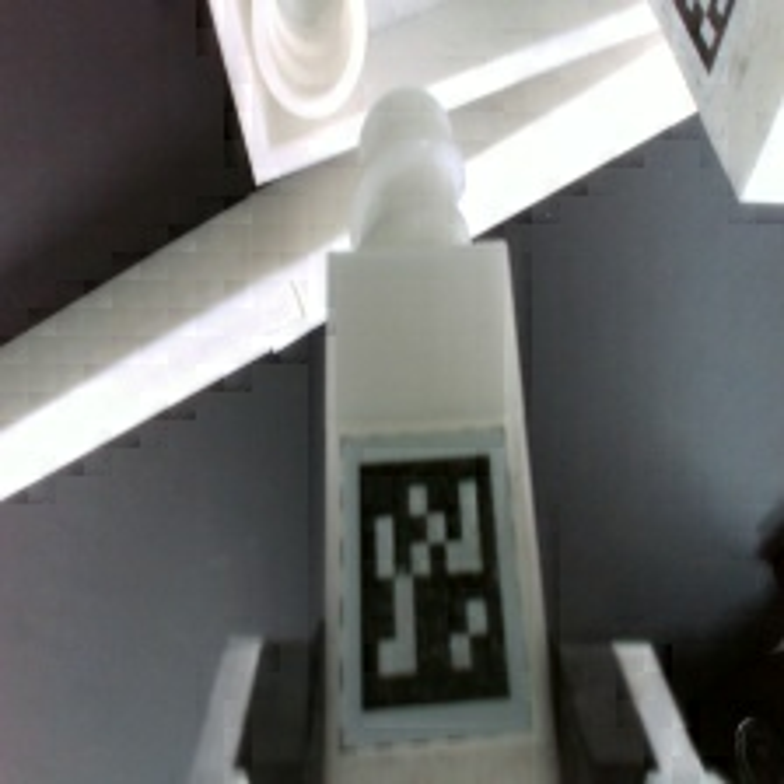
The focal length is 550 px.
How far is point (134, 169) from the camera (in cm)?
20.8
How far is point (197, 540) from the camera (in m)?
0.315
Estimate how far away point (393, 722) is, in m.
0.078
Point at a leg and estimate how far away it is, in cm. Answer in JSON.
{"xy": [421, 456], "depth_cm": 8.6}
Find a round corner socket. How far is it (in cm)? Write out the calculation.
Location: (309, 64)
Opposite edges: (257, 61), (362, 61)
Apparent span = 362 - 257 = 105 px
True span ≈ 3.1 cm
Depth = focal length * true span / apparent span = 550 * 3.1 / 105 = 16.2 cm
